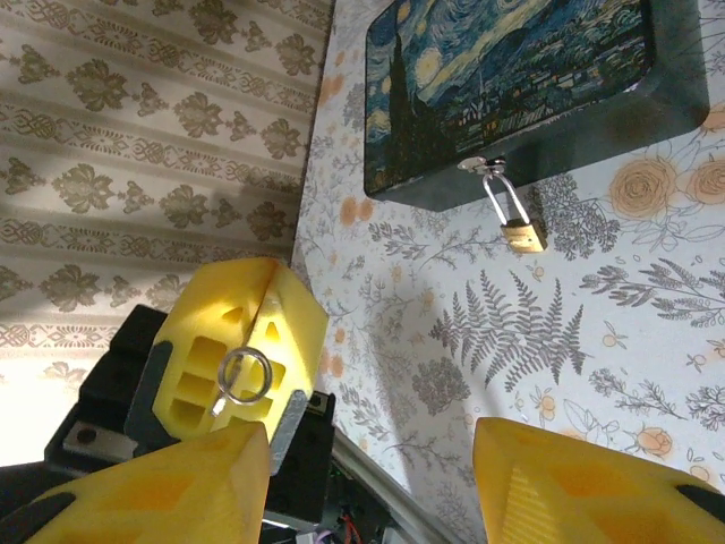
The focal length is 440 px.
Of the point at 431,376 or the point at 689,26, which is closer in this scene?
the point at 689,26

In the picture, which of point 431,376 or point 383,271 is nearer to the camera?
point 431,376

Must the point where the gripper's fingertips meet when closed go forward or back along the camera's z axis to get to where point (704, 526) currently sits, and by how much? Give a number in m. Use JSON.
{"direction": "back", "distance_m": 0.039}

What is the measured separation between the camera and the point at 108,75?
23.72 inches

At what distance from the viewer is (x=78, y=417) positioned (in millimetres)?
163

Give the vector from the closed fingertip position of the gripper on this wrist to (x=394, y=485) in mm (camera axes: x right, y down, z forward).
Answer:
(29, 189, 369)

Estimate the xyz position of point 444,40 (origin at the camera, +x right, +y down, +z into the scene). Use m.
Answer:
(0.060, -0.177, 0.336)

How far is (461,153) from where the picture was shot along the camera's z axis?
1.023 ft

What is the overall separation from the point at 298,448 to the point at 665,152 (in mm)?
285

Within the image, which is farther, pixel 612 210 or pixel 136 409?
pixel 612 210

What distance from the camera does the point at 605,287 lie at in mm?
305

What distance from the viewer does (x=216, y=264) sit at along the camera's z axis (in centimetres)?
14.2

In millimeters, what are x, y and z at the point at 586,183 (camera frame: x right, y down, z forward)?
(162, -65, 323)

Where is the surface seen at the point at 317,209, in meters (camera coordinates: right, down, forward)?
(-0.071, -0.093, 0.658)

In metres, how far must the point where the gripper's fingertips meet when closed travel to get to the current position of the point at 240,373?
0.059

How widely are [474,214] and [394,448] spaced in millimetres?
255

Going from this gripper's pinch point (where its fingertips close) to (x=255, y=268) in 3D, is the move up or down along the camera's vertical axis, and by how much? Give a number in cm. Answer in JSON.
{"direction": "up", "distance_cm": 3.7}

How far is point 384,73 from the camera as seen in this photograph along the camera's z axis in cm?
39.9

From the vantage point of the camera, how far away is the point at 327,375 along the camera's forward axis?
0.588 meters

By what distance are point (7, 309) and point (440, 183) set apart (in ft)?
1.959

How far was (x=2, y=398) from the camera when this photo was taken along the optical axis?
1.959ft

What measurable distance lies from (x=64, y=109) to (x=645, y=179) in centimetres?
67.4

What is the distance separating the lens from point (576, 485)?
0.234 feet

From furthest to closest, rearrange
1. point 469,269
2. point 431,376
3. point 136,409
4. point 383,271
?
point 383,271 → point 431,376 → point 469,269 → point 136,409

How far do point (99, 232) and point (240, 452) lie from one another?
26.23 inches

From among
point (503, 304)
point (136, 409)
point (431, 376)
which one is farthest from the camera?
point (431, 376)

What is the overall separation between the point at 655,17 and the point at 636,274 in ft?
0.496
